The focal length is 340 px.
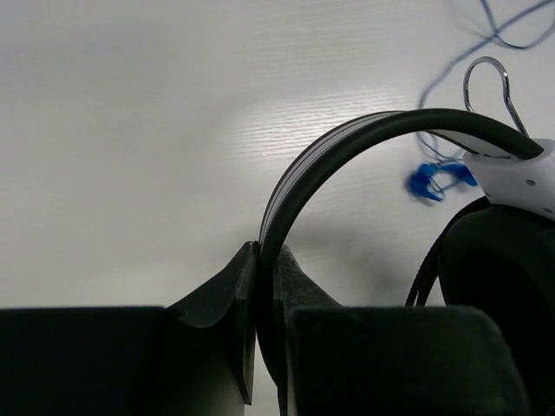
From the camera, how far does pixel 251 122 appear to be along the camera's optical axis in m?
0.266

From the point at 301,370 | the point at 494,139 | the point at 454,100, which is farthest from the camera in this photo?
the point at 454,100

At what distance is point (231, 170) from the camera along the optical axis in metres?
0.262

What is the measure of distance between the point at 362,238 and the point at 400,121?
169mm

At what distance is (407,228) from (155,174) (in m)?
0.203

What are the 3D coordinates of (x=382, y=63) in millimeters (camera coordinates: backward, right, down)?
(-281, 86, -124)

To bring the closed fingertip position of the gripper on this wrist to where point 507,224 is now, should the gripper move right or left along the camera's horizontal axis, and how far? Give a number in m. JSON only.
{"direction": "right", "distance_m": 0.104}

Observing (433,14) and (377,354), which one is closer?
(377,354)

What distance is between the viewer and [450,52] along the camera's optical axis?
28.9 centimetres

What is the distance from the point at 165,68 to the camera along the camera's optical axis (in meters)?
0.261

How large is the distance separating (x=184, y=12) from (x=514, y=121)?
291mm

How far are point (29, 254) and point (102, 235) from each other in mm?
53

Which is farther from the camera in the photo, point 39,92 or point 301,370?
point 39,92

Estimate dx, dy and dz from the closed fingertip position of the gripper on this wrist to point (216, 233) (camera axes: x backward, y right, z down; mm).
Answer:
(-109, -43, 0)

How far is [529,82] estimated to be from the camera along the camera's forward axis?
0.969ft

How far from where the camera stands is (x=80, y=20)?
0.839ft

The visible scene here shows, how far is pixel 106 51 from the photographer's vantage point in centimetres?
25.7

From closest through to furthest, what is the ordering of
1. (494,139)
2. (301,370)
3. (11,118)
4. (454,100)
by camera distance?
(301,370)
(494,139)
(11,118)
(454,100)

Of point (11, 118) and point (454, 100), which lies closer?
point (11, 118)

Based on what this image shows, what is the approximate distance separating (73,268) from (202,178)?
114 millimetres

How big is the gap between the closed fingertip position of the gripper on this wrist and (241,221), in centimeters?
11.4

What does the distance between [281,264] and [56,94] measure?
0.241 metres

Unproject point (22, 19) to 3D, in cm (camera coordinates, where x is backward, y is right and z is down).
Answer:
(-25.1, -19.2, -14.4)

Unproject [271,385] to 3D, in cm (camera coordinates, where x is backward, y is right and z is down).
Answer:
(-25.9, -0.6, 13.2)

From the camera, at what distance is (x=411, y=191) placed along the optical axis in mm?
278

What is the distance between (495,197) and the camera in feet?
0.487

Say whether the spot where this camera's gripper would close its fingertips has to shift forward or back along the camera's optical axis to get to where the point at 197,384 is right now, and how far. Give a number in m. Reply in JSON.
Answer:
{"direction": "back", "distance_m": 0.095}
